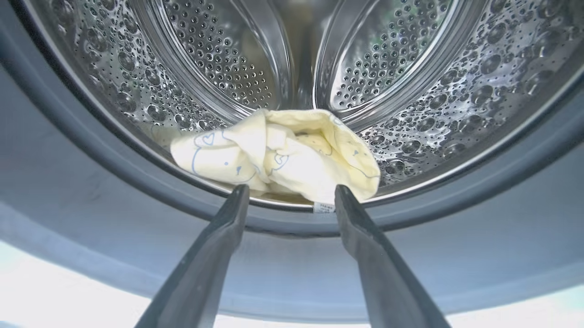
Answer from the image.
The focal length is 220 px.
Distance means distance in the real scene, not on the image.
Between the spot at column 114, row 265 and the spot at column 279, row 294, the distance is 9.0 cm.
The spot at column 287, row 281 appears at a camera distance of 13.8 cm.
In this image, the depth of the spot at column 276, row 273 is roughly 14.1 cm.
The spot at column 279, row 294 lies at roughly 13.3 cm from the camera.
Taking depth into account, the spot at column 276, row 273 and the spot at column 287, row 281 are 0.8 cm apart.
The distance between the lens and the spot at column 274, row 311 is 13.0 cm.
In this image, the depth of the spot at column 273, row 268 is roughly 14.4 cm.
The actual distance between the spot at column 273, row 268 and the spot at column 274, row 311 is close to 2.4 cm.
